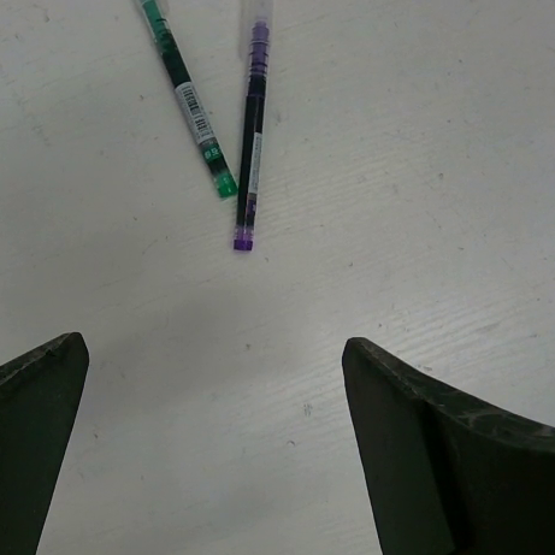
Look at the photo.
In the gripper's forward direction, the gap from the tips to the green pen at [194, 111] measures 134 millimeters.
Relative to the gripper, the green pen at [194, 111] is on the left.
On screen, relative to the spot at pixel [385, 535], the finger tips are higher.
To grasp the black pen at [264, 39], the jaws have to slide right.
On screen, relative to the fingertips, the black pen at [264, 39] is higher.
